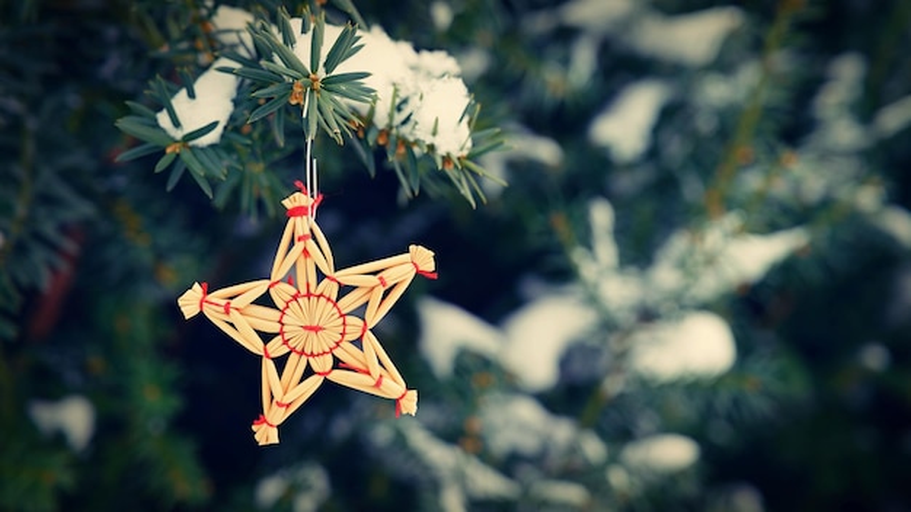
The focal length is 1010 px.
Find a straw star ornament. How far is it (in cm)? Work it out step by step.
Location: (315, 319)
Edges: (184, 316), (434, 275)
Size in pixels = √((434 - 184)² + (316 - 275)²) = 253 px
Real size ≈ 7.2 cm
Distance = focal length · real size / size in pixels = 1010 · 7.2 / 253 = 28.7 cm
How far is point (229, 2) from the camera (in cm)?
33.2
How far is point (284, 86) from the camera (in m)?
0.269
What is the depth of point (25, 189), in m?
0.377
